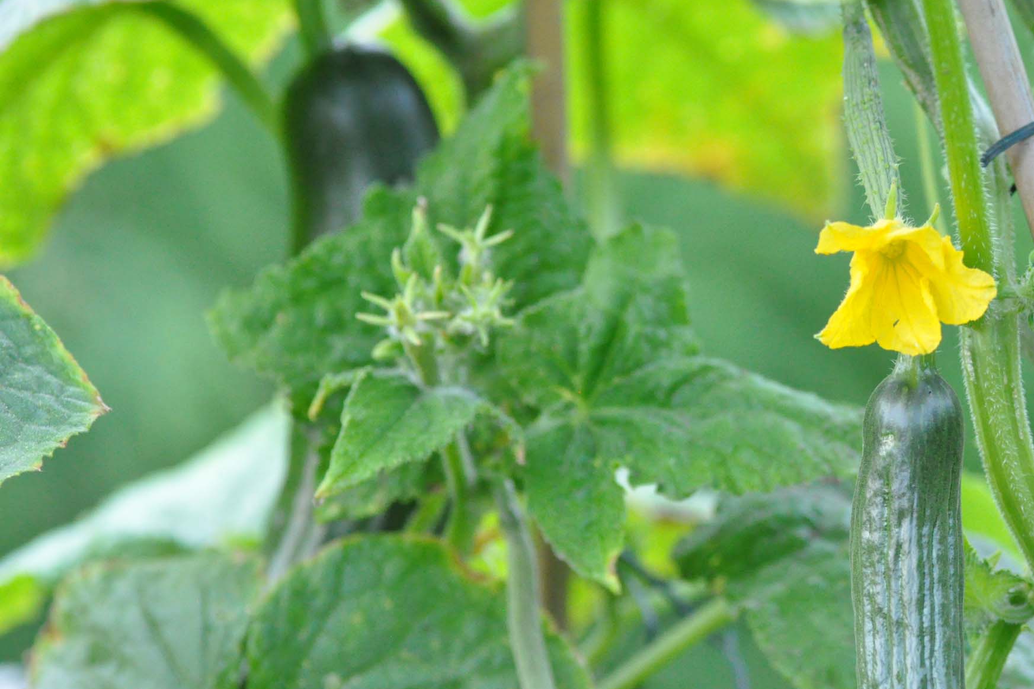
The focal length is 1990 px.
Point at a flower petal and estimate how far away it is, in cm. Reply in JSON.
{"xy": [858, 237], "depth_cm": 48.7}
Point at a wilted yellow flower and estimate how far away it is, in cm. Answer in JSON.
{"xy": [902, 286], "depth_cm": 50.2}
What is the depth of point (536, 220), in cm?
70.1
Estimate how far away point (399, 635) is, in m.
0.681
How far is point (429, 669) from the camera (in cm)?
67.7
